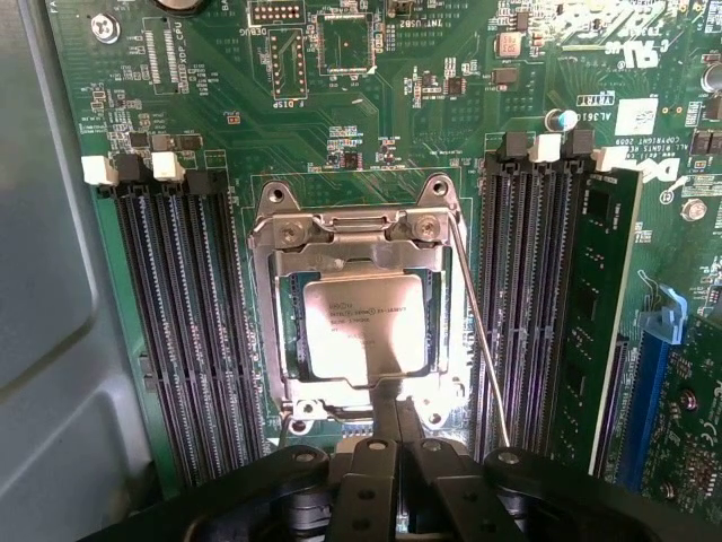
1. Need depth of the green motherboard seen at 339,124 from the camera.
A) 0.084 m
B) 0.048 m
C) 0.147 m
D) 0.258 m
C
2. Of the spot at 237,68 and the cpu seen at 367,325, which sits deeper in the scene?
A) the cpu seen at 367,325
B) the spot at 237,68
A
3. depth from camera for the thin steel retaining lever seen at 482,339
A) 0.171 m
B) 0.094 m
A
